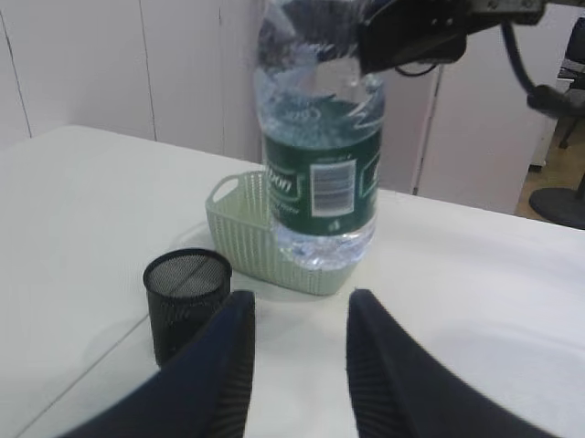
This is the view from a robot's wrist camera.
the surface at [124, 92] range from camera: 121.1 cm
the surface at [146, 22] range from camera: 122.1 cm
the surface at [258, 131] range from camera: 195.9 cm
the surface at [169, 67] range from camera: 134.9 cm
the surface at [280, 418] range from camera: 41.3 cm
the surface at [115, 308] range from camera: 53.1 cm
